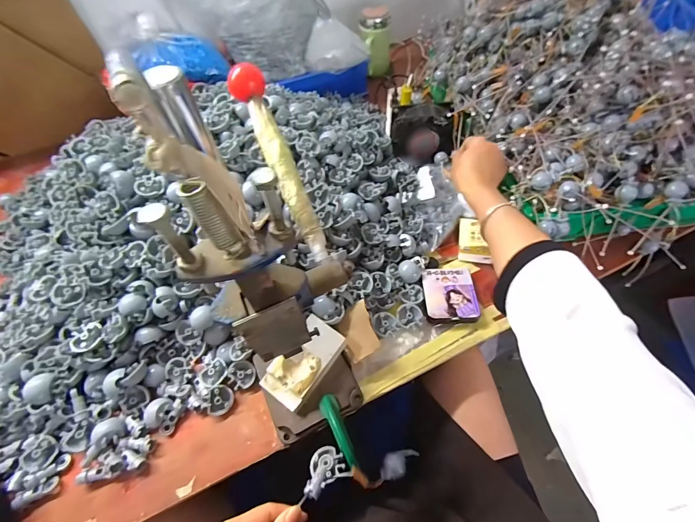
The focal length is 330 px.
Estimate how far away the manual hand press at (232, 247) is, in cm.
32.6
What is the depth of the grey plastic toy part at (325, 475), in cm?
37.5
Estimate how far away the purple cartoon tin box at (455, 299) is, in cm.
49.6
